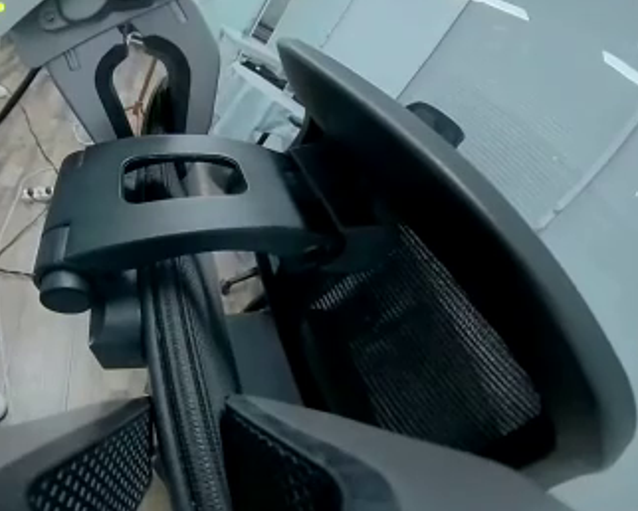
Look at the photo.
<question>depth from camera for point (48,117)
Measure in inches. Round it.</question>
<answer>About 51 in</answer>
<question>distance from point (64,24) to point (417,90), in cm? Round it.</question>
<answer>About 203 cm</answer>
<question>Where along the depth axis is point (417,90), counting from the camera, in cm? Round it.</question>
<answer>About 177 cm</answer>
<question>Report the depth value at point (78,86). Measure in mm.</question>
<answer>About 114 mm</answer>
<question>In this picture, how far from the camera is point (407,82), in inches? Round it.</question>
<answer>About 72 in</answer>
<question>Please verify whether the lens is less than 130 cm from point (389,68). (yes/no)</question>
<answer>No</answer>
